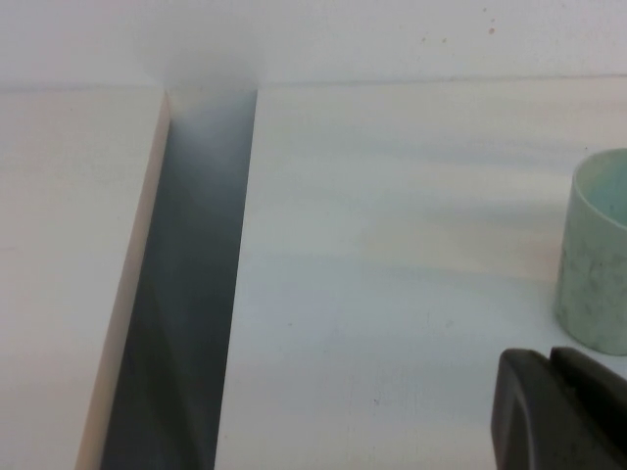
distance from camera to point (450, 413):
30.8 cm
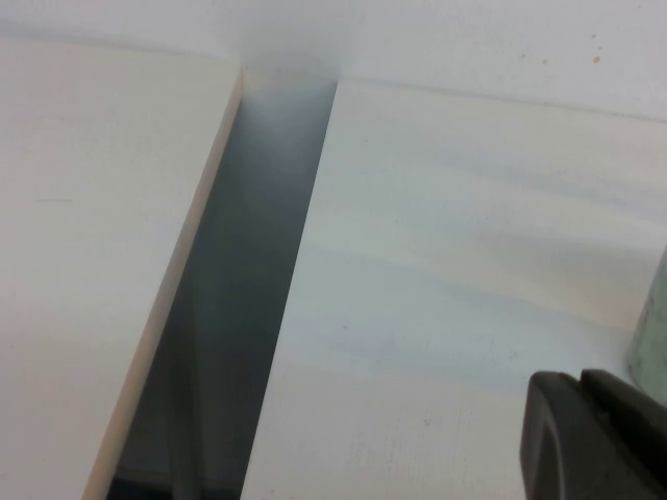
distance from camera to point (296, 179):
69.0 cm
